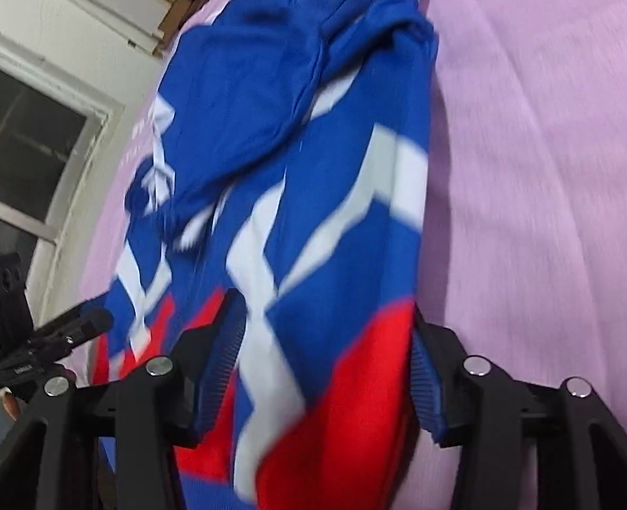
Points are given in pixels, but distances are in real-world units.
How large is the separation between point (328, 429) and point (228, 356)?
0.144 feet

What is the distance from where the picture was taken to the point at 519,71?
11.7cm

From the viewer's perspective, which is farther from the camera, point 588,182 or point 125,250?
point 125,250

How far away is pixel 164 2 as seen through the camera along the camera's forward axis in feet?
4.327

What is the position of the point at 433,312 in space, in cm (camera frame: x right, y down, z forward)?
(4.1, 2.0, 11.7)

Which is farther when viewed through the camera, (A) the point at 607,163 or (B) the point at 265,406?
(B) the point at 265,406

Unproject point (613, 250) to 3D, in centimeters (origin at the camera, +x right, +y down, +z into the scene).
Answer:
(8.9, 0.2, 7.9)

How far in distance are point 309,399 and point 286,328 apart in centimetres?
3.2

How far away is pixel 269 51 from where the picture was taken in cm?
23.6

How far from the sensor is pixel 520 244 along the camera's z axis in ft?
0.336

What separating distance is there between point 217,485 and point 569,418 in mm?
143

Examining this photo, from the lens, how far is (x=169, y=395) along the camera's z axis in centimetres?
7.3

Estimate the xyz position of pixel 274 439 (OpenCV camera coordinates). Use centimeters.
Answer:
(-1.5, 7.2, 12.5)

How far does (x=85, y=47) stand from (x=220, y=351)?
1669 millimetres

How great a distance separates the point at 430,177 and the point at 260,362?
103 millimetres

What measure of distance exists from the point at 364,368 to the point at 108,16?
1.768 metres

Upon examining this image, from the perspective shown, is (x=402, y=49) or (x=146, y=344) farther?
(x=146, y=344)

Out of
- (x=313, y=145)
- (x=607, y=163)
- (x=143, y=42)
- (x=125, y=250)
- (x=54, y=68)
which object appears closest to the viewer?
(x=607, y=163)

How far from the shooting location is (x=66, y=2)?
0.996 meters

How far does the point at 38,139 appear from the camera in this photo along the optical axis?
1.114m

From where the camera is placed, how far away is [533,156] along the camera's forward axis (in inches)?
4.16

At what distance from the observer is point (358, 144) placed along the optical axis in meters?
0.165

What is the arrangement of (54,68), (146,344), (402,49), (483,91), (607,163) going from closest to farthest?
(607,163) → (483,91) → (402,49) → (146,344) → (54,68)
